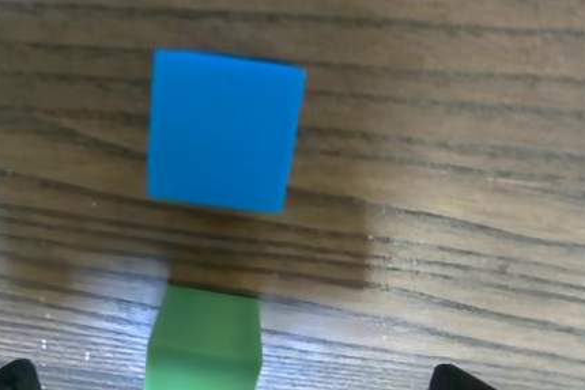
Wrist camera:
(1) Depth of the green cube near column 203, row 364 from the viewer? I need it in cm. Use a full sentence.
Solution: The camera sees the green cube near column 203, row 364 at a depth of 9.9 cm.
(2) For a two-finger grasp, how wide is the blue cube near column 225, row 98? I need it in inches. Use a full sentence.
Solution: To grasp the blue cube near column 225, row 98, the gripper must open about 1.0 in.
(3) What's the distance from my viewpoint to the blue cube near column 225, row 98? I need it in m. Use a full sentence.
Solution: Along the camera's viewing axis, the blue cube near column 225, row 98 is 0.078 m out.
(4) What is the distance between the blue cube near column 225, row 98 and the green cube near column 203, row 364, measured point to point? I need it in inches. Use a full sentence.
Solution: The straight-line distance between the blue cube near column 225, row 98 and the green cube near column 203, row 364 is 2.2 in.
